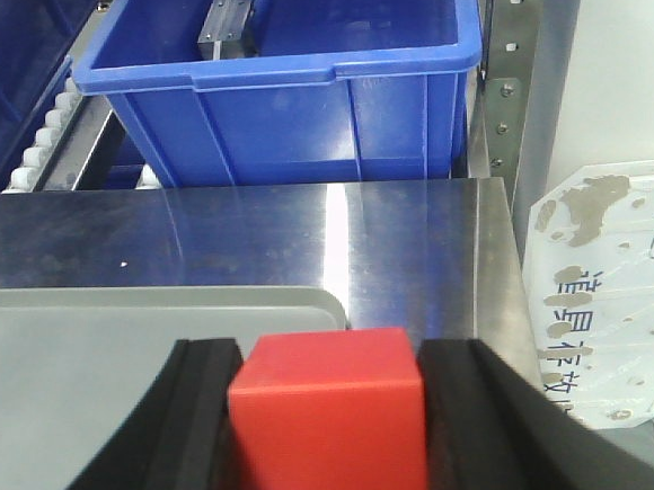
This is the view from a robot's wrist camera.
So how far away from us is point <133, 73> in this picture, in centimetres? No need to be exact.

49 centimetres

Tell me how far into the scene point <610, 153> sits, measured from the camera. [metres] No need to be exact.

0.77 metres

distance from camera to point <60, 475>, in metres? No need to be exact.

0.38 metres

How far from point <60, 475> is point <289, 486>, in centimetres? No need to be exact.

35 centimetres

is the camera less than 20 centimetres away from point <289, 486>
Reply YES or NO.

YES

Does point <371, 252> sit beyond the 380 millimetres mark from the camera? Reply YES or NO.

YES

